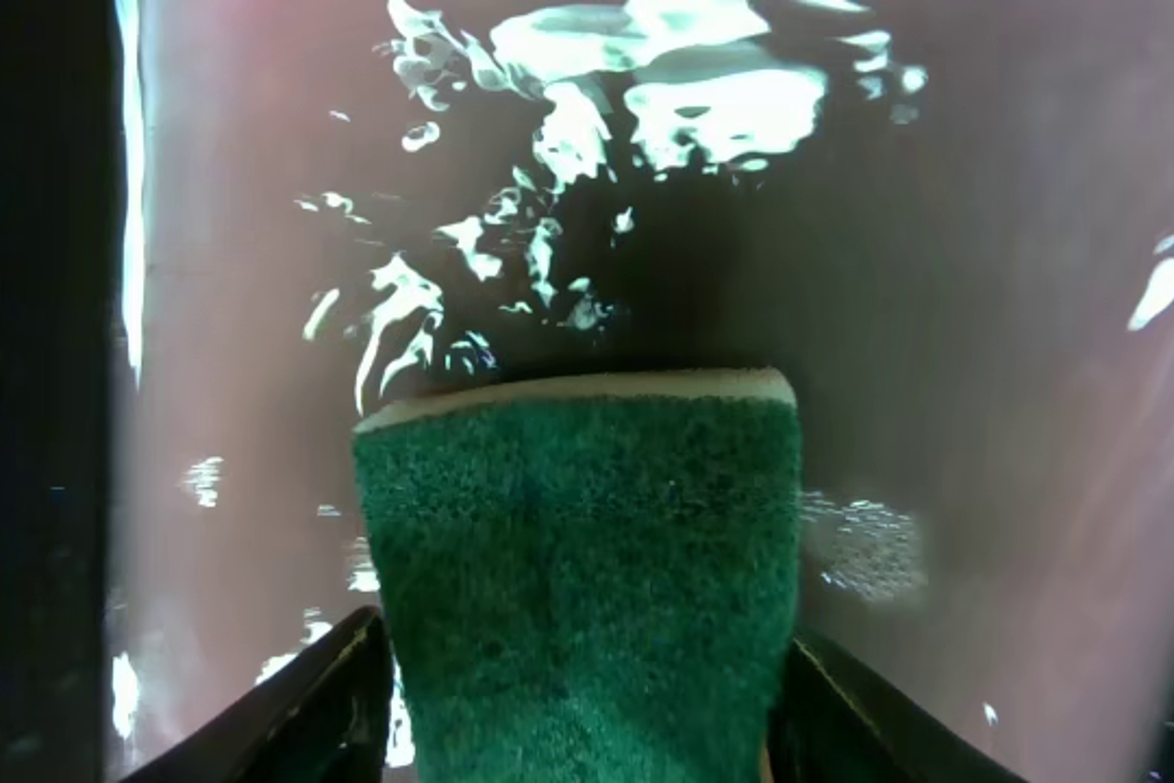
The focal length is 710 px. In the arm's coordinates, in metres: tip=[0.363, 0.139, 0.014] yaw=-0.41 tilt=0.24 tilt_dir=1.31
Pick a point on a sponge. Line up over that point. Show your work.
Sponge: pixel (577, 499)
Where the gripper would land: (572, 647)
Offset right in the picture ≈ 0.000 m
Offset up in the picture ≈ 0.024 m
Picture right, in the arm's axes = (cos(yaw), sin(yaw)) = (cos(-0.41), sin(-0.41)) = (0.917, -0.399)
Picture up, in the arm's axes = (-sin(yaw), cos(yaw)) = (0.399, 0.917)
Move = offset right * picture right + offset up * picture up = 0.000 * (0.917, -0.399) + 0.024 * (0.399, 0.917) = (0.010, 0.022) m
New position = tip + move = (0.363, 0.139) + (0.010, 0.022) = (0.373, 0.161) m
Distance to move = sqrt(0.010^2 + 0.022^2) = 0.024 m
Lined up before the move (within 0.02 m)? 0.024 >= 0.02, so no
